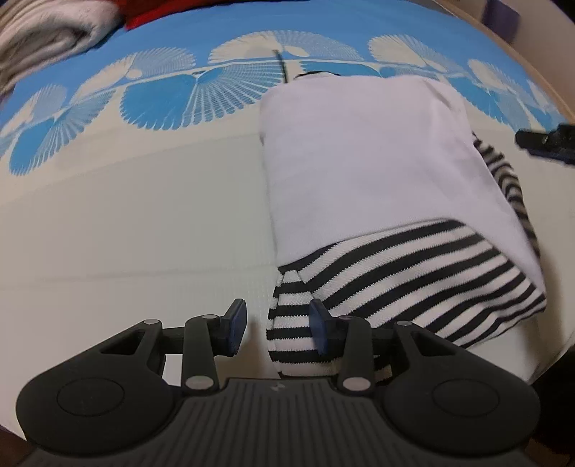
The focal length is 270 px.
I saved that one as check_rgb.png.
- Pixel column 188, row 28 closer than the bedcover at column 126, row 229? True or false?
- false
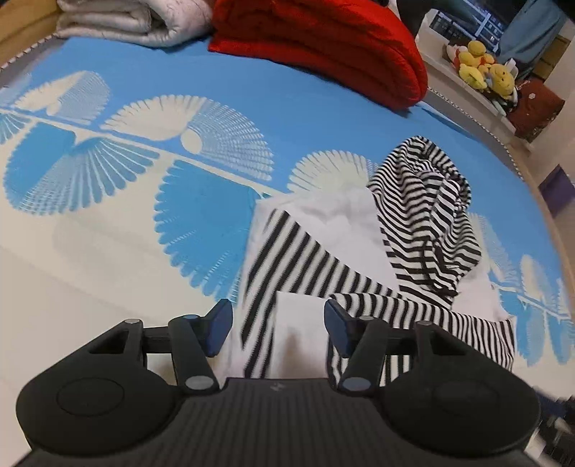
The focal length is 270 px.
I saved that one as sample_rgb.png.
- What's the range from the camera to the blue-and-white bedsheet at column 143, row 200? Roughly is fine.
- 276 millimeters
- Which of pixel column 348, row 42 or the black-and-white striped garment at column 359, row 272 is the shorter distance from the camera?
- the black-and-white striped garment at column 359, row 272
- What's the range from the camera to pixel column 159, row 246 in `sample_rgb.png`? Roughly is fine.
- 256 millimeters
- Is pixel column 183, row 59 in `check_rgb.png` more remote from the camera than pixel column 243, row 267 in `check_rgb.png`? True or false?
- true
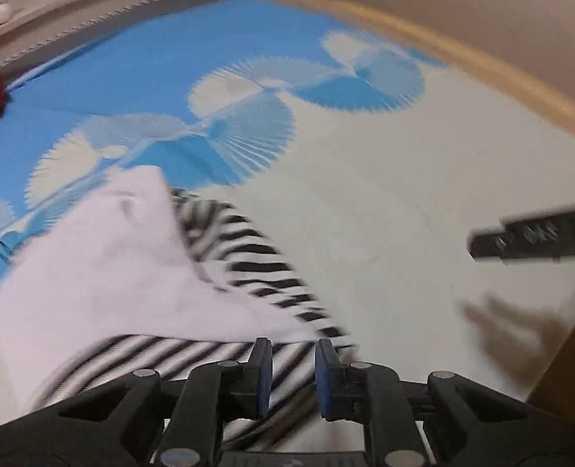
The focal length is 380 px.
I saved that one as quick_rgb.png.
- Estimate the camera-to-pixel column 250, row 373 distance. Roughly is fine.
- 102 millimeters
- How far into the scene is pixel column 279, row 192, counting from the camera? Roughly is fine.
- 411 millimeters
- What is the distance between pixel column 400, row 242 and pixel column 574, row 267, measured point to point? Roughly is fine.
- 203 millimeters
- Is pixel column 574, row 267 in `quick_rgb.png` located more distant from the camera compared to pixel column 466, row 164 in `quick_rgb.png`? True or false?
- false
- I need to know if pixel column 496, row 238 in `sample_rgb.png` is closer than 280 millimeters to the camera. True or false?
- false
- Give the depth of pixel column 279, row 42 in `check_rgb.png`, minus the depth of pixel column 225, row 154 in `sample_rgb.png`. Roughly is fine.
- 83 millimeters
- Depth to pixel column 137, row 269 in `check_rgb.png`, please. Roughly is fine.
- 240 millimeters
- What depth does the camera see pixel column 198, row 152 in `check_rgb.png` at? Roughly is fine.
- 290 millimeters
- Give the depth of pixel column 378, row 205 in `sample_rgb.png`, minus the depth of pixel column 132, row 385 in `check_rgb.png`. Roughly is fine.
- 310 millimeters
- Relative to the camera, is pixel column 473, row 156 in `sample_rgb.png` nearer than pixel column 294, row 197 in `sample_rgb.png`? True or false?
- false
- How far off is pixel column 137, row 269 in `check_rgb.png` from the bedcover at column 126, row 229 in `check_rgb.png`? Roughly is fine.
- 52 millimeters
